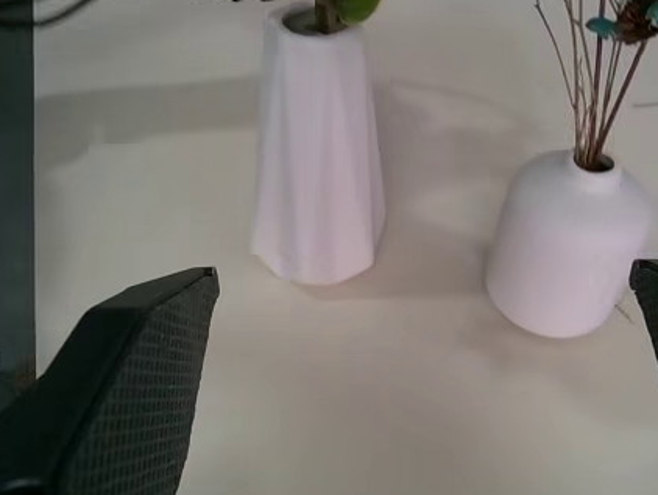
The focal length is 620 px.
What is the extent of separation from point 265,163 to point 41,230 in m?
0.161

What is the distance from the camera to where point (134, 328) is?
0.244 ft

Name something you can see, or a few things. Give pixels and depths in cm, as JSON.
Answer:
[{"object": "shorter rounded white vase", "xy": [568, 245], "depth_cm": 30.1}]

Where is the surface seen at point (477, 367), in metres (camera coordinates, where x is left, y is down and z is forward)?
(-0.079, 0.064, 0.320)

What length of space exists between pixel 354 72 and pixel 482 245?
15.5cm

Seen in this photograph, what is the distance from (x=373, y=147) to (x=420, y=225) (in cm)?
9.3

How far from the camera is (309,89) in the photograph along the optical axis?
28.2 centimetres

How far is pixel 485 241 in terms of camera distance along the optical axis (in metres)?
0.385

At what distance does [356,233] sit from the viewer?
0.337 metres

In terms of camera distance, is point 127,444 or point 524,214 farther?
point 524,214

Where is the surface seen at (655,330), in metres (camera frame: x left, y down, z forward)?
(-0.052, 0.013, 0.094)

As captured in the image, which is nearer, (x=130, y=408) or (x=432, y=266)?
(x=130, y=408)

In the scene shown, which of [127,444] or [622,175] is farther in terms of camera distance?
[622,175]

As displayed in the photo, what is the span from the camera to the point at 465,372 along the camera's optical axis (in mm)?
318

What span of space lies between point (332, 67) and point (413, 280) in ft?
0.463

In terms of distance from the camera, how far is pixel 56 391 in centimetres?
6.5

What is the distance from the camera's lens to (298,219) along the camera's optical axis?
0.328m

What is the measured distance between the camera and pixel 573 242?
0.300 m
